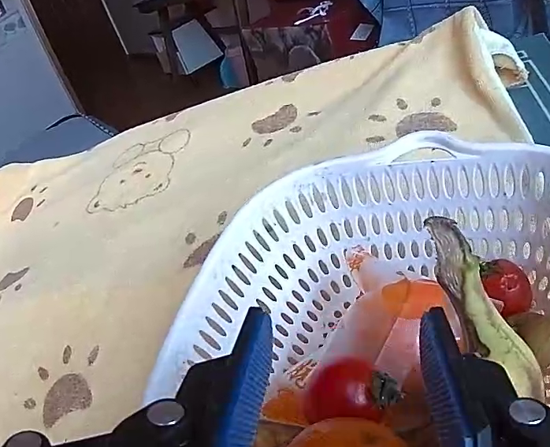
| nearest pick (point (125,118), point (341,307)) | Point (341,307). |
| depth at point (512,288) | 7 inches. |
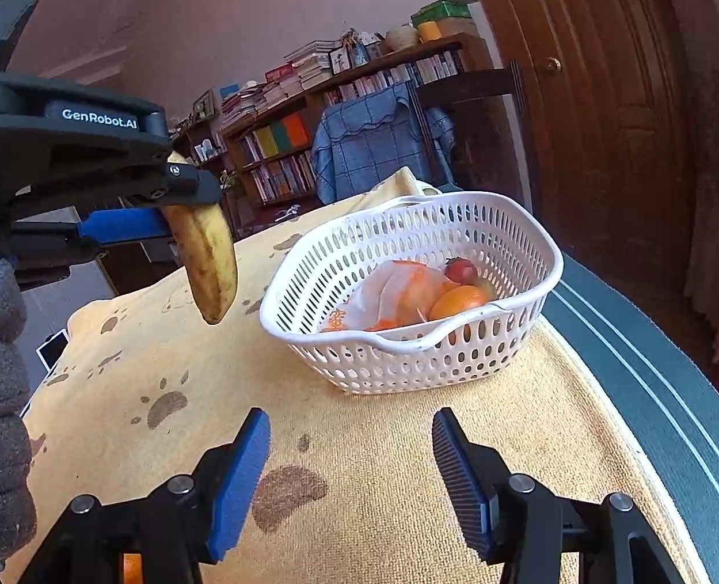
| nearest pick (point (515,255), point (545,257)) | Point (545,257). |
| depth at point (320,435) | 8 inches. |
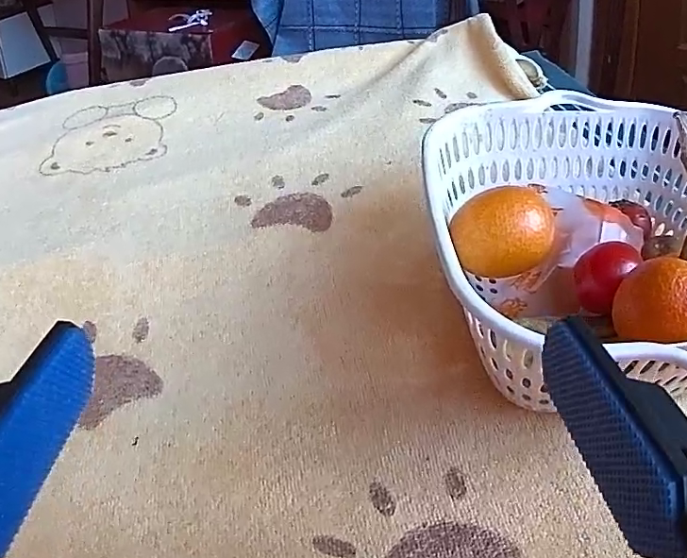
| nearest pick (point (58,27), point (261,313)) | Point (261,313). |
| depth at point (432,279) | 11 inches. |
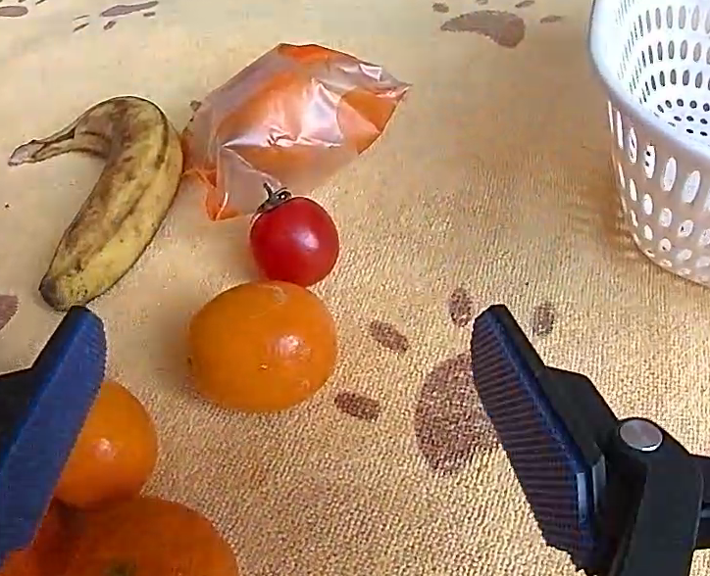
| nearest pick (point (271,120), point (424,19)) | Point (271,120). |
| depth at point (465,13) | 12 inches. |
